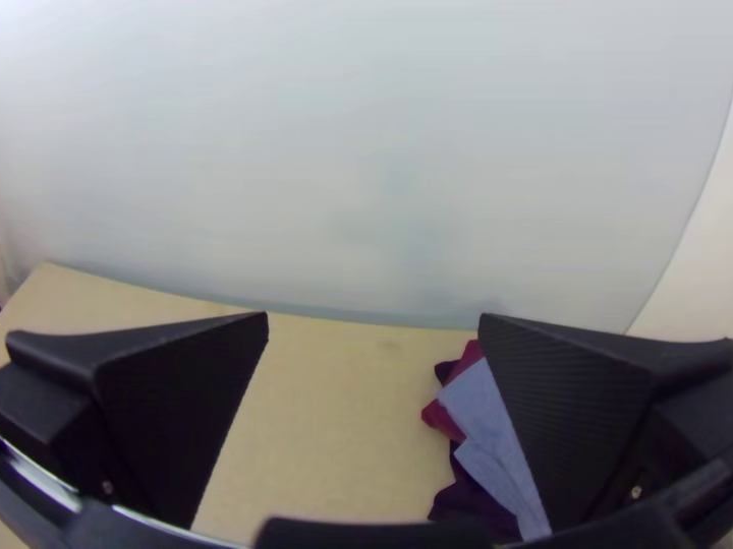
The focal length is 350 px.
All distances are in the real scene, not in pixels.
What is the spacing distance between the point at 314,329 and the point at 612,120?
0.57m

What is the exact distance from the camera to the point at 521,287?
58.9 centimetres

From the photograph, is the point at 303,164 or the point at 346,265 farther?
the point at 346,265

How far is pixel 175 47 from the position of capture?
35.1cm

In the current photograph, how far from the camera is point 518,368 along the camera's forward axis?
8.5cm

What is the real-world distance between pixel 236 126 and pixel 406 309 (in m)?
0.42

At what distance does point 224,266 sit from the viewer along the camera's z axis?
1.949 ft

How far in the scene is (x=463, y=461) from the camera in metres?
0.36

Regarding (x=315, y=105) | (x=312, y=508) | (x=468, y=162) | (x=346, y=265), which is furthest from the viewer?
(x=346, y=265)

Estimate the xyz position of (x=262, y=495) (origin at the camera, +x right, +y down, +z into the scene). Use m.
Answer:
(-0.128, 0.277, 0.355)

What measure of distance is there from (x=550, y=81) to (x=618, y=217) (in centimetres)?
27.8

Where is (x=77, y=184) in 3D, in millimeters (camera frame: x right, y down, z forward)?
(-572, -154, 496)

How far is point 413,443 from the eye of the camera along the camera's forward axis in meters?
0.42

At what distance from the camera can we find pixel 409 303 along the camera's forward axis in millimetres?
622

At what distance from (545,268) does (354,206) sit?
349 millimetres

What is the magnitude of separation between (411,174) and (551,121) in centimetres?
21.4

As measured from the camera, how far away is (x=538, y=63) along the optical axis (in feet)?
1.14

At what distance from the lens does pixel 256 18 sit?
0.33 m

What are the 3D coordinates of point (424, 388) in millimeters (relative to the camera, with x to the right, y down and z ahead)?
(82, 168, 487)

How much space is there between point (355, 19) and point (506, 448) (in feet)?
1.72

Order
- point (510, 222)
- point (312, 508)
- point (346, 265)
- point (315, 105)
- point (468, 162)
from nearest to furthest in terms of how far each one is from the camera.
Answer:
point (312, 508) → point (315, 105) → point (468, 162) → point (510, 222) → point (346, 265)

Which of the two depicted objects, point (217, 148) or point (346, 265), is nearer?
point (217, 148)

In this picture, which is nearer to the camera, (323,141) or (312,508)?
(312,508)
